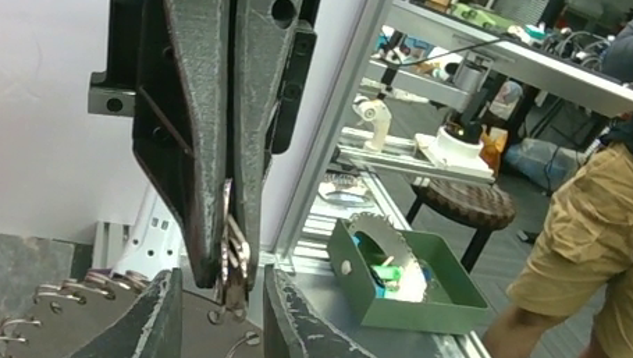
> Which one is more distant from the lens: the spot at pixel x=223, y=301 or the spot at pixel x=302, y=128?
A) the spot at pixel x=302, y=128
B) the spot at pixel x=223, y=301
A) the spot at pixel x=302, y=128
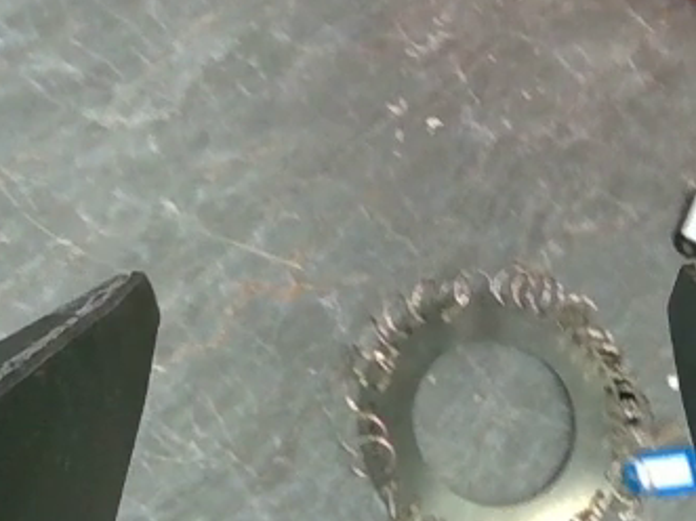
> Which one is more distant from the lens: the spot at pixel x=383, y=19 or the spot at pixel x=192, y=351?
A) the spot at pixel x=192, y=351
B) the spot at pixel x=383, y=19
B) the spot at pixel x=383, y=19
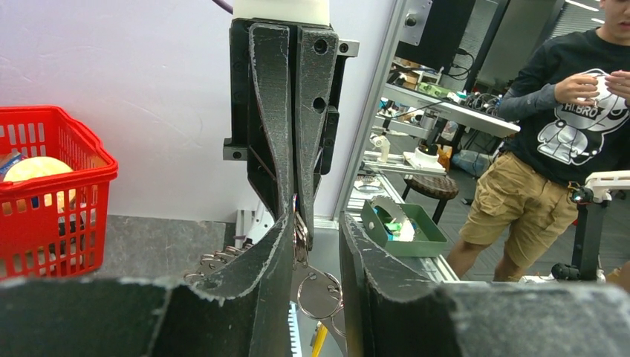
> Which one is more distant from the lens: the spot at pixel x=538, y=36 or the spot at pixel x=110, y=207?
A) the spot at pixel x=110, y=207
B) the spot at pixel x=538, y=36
B) the spot at pixel x=538, y=36
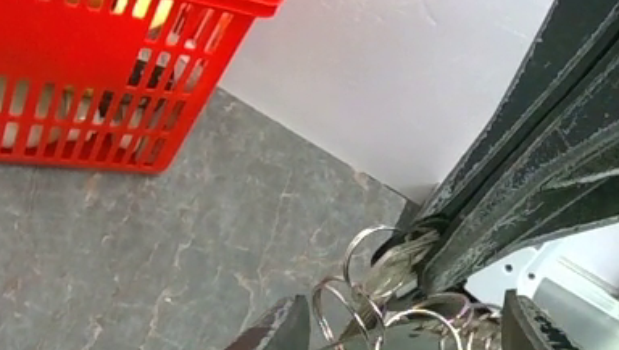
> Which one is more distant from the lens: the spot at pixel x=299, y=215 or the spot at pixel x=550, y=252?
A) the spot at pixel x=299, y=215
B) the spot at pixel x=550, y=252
A) the spot at pixel x=299, y=215
